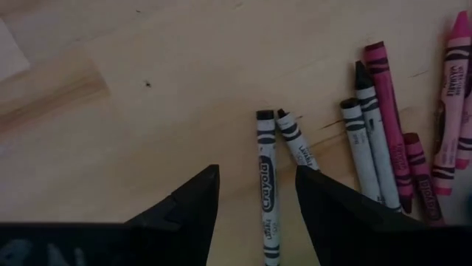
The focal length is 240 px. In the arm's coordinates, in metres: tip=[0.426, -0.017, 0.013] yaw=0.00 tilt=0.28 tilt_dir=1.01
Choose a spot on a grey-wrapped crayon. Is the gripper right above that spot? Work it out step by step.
Grey-wrapped crayon: pixel (266, 184)
Where the gripper would land: (255, 172)
Offset right in the image ≈ 0.005 m
Offset up in the image ≈ -0.006 m
Image right, in the arm's axes = (cos(yaw), sin(yaw)) = (cos(0.00), sin(0.00)) = (1.000, 0.000)
Image up, in the arm's axes = (-sin(yaw), cos(yaw)) = (0.000, 1.000)
Move = offset right × image right + offset up × image up = 0.005 × (1.000, 0.000) + (-0.006) × (0.000, 1.000) = (0.005, -0.006) m
New position = tip + move = (0.426, -0.017) + (0.005, -0.006) = (0.431, -0.023) m
Length of the move = √(0.005² + (-0.006)²) = 0.008 m
Lined up (within 0.02 m)? 0.008 < 0.02, so yes
